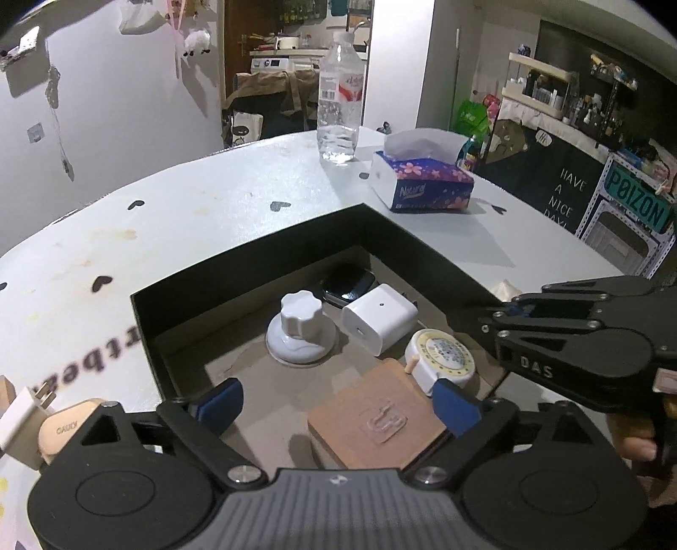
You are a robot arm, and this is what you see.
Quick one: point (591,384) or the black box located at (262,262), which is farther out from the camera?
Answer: the black box located at (262,262)
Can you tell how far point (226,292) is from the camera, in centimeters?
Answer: 21.9 centimeters
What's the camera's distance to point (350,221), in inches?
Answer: 10.1 inches
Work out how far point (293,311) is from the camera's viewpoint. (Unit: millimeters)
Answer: 207 millimeters
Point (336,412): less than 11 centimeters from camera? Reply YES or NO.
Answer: NO
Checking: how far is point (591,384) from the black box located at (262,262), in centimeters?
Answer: 21.5 centimeters
